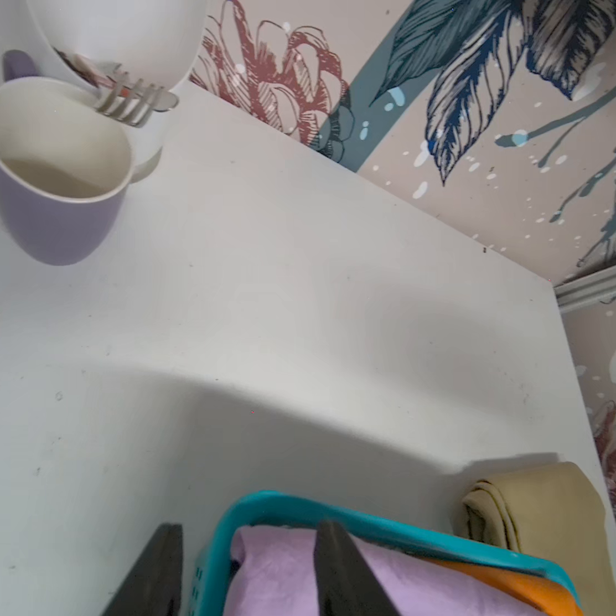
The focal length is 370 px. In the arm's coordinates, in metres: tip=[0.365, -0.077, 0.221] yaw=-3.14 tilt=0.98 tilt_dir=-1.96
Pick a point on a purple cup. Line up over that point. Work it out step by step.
Purple cup: at (57, 150)
Going straight down, the gripper lands at: (109, 510)
Error right in the picture ≈ -0.078 m
Error up in the picture ≈ 0.218 m
Picture right, in the arm's axes = (cos(yaw), sin(yaw)) = (cos(-3.14), sin(-3.14)) = (-1.000, -0.002)
Picture up, in the arm's axes = (-sin(yaw), cos(yaw)) = (0.002, -1.000)
Move = error right × picture right + error up × picture up = -0.078 × (-1.000, -0.002) + 0.218 × (0.002, -1.000) = (0.078, -0.218) m
Target = tip + move = (0.365, -0.077) + (0.078, -0.218) = (0.443, -0.295) m
Length of the move = √(0.078² + (-0.218)²) = 0.232 m
Lined up before the move (within 0.02 m)? 0.232 ≥ 0.02, so no
